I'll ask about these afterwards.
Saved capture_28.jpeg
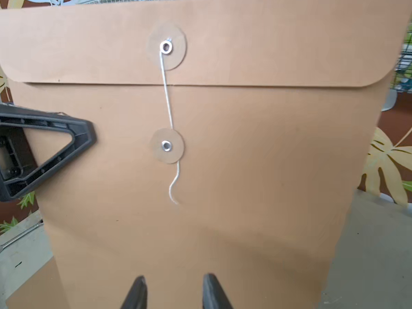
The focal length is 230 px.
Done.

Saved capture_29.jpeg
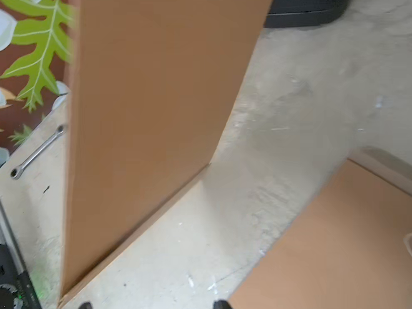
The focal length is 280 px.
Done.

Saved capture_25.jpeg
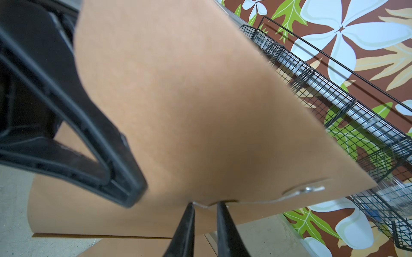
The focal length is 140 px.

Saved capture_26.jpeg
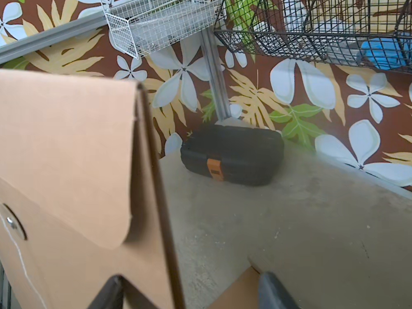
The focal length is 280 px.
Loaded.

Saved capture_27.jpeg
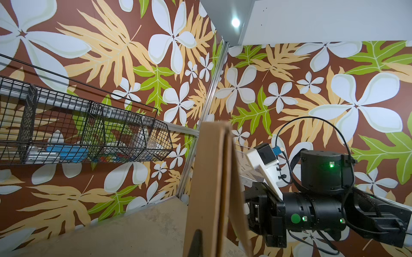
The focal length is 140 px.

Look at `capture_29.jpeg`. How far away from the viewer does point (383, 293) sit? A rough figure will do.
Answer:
The depth at point (383, 293) is 300 mm.
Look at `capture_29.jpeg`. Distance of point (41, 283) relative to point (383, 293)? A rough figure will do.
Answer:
From point (383, 293) to point (41, 283) it is 420 mm.
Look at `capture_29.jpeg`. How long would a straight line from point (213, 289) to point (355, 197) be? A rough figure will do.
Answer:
As the crow flies, point (213, 289) to point (355, 197) is 180 mm.
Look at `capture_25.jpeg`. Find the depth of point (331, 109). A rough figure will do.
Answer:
Point (331, 109) has a depth from the camera of 400 mm.
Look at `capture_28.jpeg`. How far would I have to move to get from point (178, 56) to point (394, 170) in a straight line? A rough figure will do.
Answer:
The estimated distance from point (394, 170) to point (178, 56) is 557 mm.
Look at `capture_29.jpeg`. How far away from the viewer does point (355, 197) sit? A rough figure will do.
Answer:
The range from the camera to point (355, 197) is 339 mm.
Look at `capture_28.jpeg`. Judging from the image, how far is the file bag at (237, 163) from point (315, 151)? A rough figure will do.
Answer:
The vector from the file bag at (237, 163) to point (315, 151) has a length of 45 mm.
